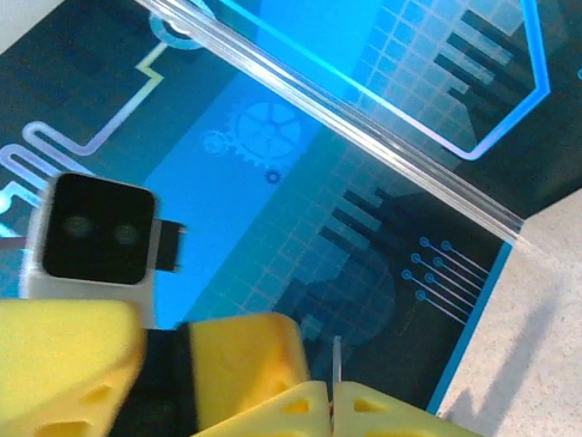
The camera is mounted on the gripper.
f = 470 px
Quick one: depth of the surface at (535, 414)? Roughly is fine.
It's 46 cm away.
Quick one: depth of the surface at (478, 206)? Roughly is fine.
It's 86 cm away.
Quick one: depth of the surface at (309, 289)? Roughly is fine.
It's 80 cm away.
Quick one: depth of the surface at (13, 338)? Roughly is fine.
It's 11 cm away.
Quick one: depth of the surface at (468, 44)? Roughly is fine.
It's 64 cm away.
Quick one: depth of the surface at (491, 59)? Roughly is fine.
It's 64 cm away.
